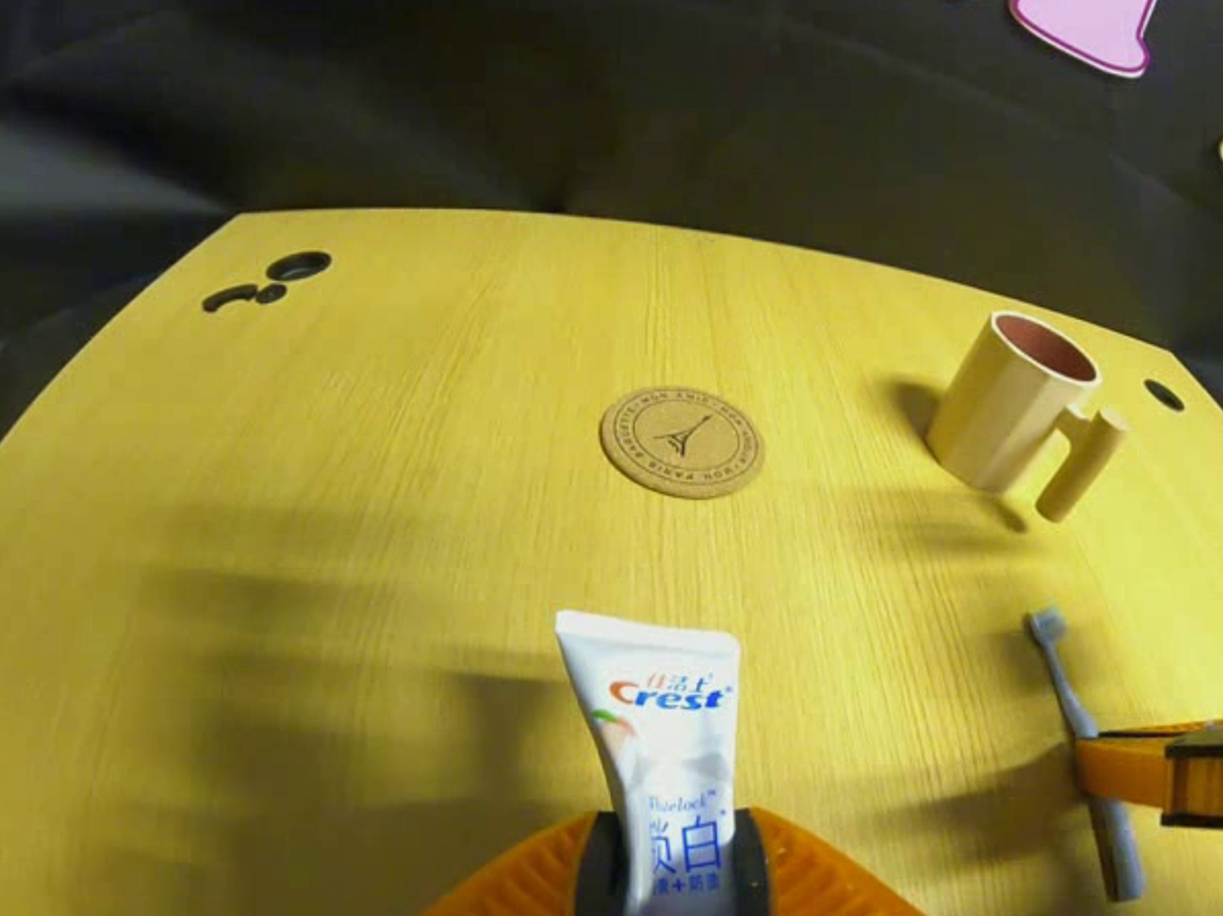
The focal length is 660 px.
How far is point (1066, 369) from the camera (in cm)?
34.4
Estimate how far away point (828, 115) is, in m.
0.404
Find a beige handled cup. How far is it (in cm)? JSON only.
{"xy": [1023, 388], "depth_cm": 32.0}
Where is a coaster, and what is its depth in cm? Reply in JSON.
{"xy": [677, 439], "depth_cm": 36.0}
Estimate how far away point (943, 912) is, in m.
0.209
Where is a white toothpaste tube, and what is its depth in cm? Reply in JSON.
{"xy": [650, 669], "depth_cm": 13.6}
